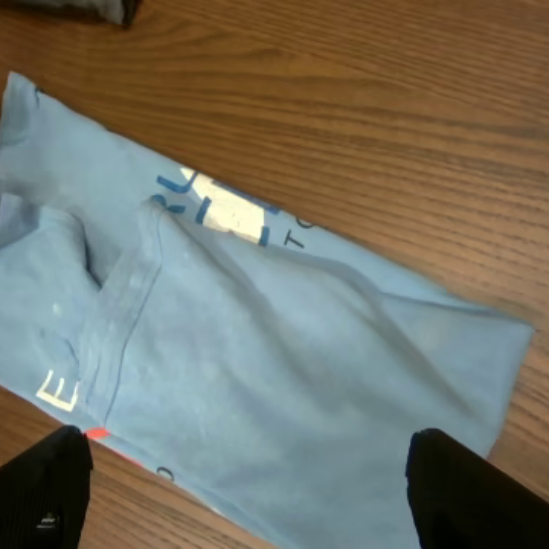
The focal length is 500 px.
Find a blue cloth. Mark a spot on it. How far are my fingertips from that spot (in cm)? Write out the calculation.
Where the fingertips would meet: pixel (246, 454), depth ≈ 9.5 cm
Blue cloth: pixel (202, 328), depth ≈ 32.4 cm
Ahead = object depth - fingertip depth = 32.4 - 9.5 = 22.9 cm
Right of the fingertips ≈ -2.9 cm
Down from the fingertips ≈ 0.2 cm
Total distance = √(ahead² + right² + down²) = √(22.9² + (-2.9)² + 0.2²) = 23.1 cm
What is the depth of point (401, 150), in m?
0.319
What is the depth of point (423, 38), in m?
0.323
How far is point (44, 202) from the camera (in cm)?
39.9
